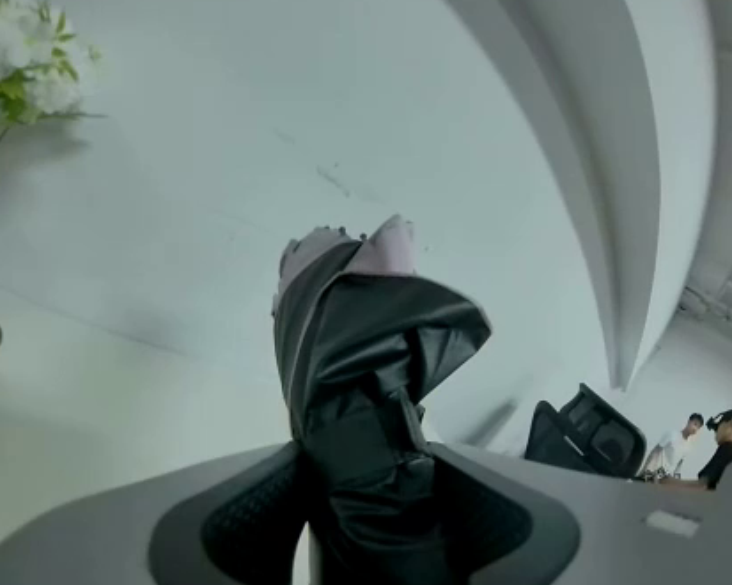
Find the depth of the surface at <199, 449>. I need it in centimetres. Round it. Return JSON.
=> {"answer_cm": 20}
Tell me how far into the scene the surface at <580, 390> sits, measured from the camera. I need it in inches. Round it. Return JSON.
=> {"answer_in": 27}
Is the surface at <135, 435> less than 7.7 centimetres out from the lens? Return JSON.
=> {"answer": false}
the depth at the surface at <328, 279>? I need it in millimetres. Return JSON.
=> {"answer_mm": 106}
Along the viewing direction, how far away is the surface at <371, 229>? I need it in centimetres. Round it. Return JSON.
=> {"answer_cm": 35}
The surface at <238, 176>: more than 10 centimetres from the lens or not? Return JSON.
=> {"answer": true}
